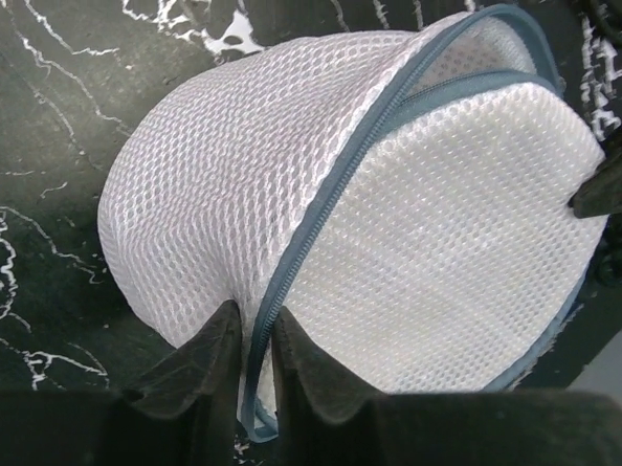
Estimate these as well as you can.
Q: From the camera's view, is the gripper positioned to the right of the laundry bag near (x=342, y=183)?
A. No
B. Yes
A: A
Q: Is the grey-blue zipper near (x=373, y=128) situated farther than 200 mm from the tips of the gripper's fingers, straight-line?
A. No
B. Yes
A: A
